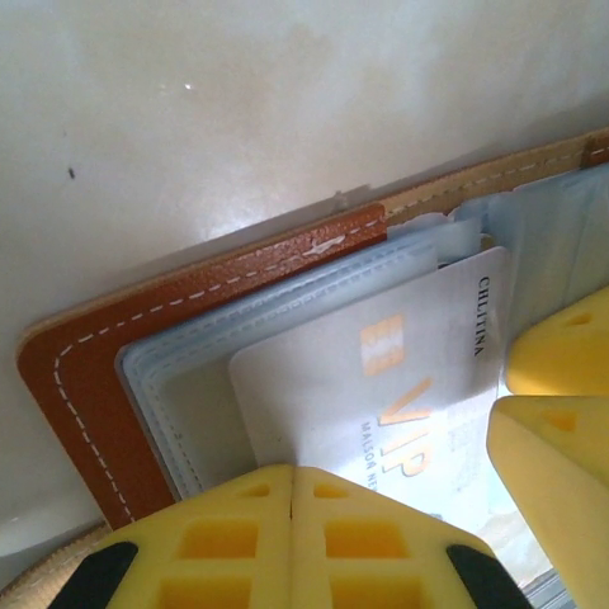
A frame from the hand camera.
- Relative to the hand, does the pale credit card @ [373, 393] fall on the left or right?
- Right.
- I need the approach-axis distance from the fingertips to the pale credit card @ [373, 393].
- Approx. 0.6 cm.
